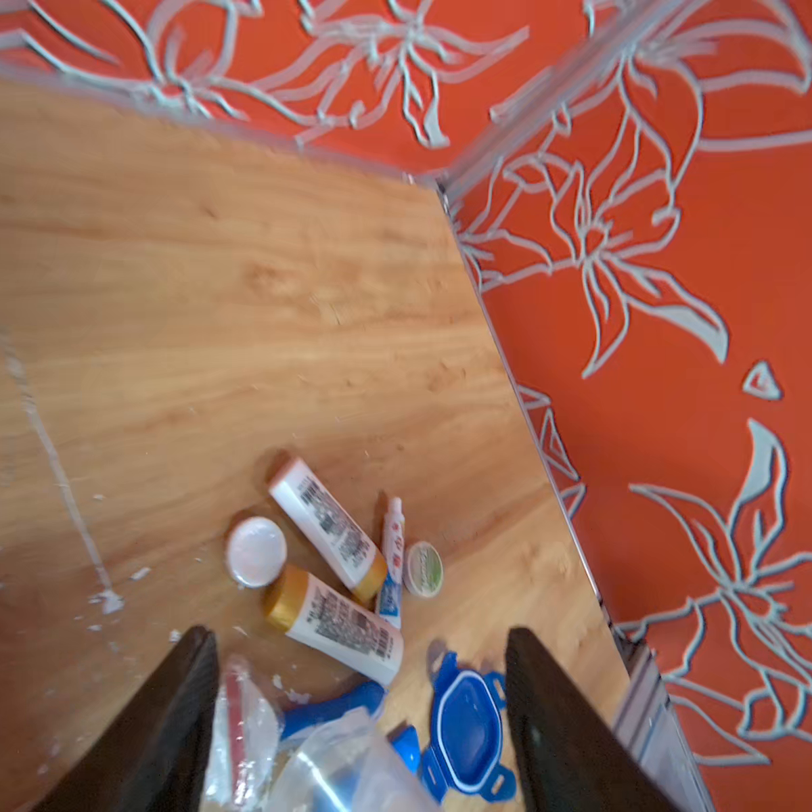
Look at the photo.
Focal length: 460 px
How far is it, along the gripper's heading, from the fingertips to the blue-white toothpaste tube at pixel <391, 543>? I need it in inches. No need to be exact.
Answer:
10 inches.
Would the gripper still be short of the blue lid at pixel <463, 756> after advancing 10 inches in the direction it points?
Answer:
Nope.
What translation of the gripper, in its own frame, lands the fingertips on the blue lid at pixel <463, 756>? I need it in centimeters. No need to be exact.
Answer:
Right 8 centimeters, down 35 centimeters, forward 15 centimeters.
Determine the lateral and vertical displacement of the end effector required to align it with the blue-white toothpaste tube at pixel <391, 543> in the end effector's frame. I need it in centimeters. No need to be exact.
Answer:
Right 2 centimeters, down 21 centimeters.
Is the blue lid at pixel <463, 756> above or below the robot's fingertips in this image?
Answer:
Below.
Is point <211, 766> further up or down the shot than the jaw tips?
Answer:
Down.
